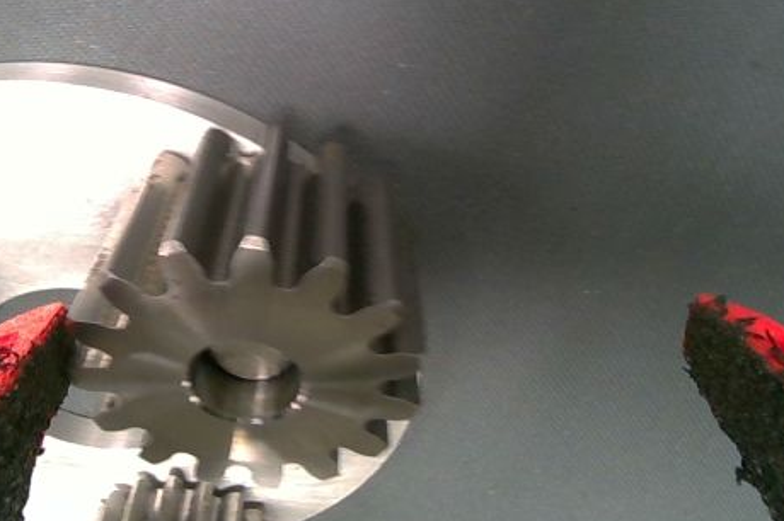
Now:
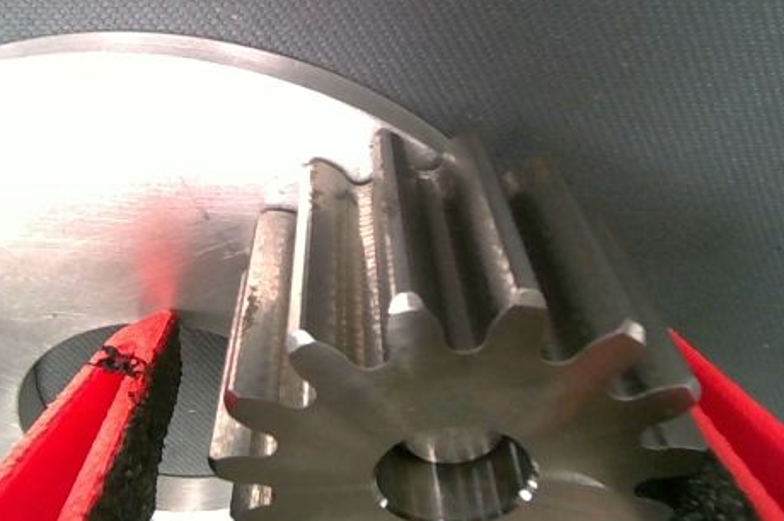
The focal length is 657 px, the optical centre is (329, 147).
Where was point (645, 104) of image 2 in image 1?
[427, 95]
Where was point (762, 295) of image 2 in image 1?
[567, 247]
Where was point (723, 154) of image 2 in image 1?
[503, 131]
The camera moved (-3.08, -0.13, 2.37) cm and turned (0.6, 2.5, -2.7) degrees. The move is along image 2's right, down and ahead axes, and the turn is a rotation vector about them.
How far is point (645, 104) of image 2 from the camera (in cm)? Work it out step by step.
In image 1: (427, 95)
Lens distortion: small
With the camera's turn undone = (427, 95) rotated by (-0.6, -2.5, 2.7) degrees = (400, 106)
Shift in x = 400 - 645 = -245 px
Pixels from centre = 400 - 329 = 71 px
Depth = (focal length · move right - pixels from centre · move ahead) / shift = (657 · (-3.08) - 71 · 2.37) / (-245) = (-2023.56 - 168.27) / (-245) = -2191.83 / (-245) = 8.9 cm
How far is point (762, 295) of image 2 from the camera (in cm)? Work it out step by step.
In image 1: (567, 247)
Lens distortion: small
With the camera's turn undone = (567, 247) rotated by (-0.6, -2.5, 2.7) degrees = (530, 263)
Shift in x = 530 - 762 = -232 px
Pixels from centre = 530 - 329 = 201 px
Depth = (focal length · move right - pixels from centre · move ahead) / shift = (657 · (-3.08) - 201 · 2.37) / (-232) = (-2023.56 - 476.37) / (-232) = -2499.93 / (-232) = 10.8 cm
